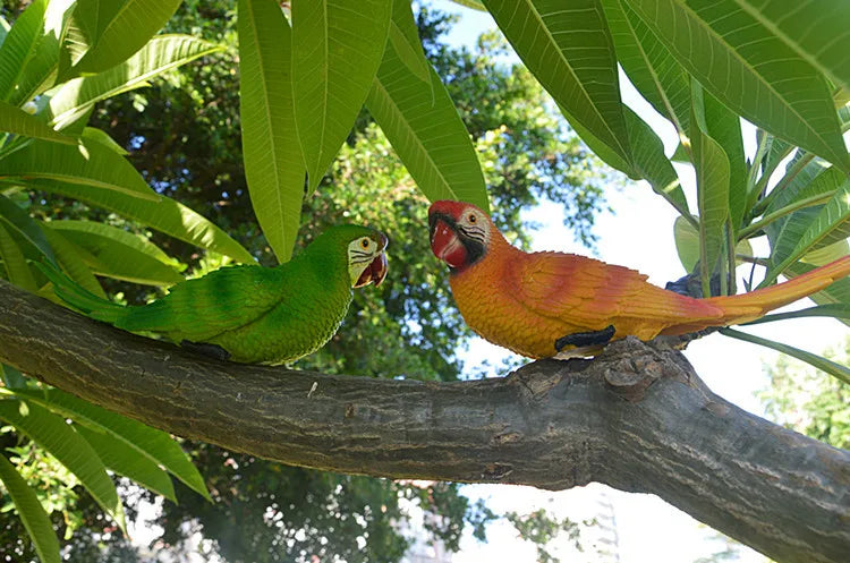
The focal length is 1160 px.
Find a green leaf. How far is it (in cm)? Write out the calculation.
Position in the image: (154, 215)
Opposite edges: (0, 163), (254, 261)
Span in pixels = √((254 - 0)² + (261 - 163)²) = 272 px
Actual span ≈ 26.7 cm
Depth = focal length × actual span / span in pixels = 1160 × 26.7 / 272 = 113.9 cm
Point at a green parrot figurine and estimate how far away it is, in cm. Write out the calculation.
Position in the image: (254, 299)
Opposite edges: (64, 299), (383, 275)
Span in pixels = √((383 - 64)² + (299 - 275)²) = 320 px
Actual span ≈ 23.2 cm
Depth = focal length × actual span / span in pixels = 1160 × 23.2 / 320 = 84.1 cm
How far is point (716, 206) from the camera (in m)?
0.80
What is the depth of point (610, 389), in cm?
71.9
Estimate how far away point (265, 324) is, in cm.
83.9
